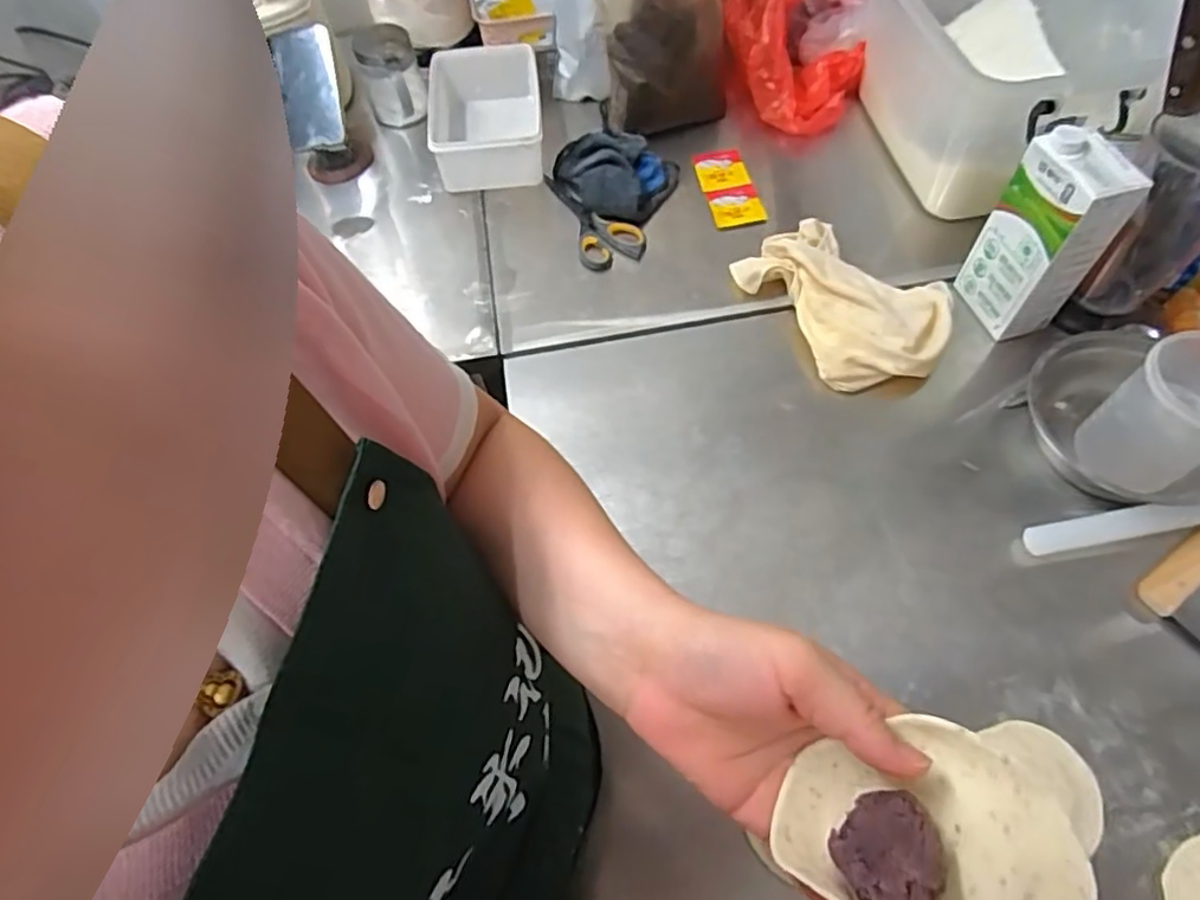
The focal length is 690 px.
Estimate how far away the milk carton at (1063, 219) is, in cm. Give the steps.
Endpoints: (1110, 142), (976, 318)
Actual span ~ 22.4 cm
Apparent span = sqrt((1110 - 976)**2 + (318 - 142)**2) = 221 px
Distance = focal length * actual span / apparent span = 690 * 22.4 / 221 = 69.9 cm
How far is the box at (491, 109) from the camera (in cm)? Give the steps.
Endpoints: (485, 46), (485, 190)
Actual span ~ 20.2 cm
Apparent span = 190 - 46 = 144 px
Distance = focal length * actual span / apparent span = 690 * 20.2 / 144 = 96.8 cm
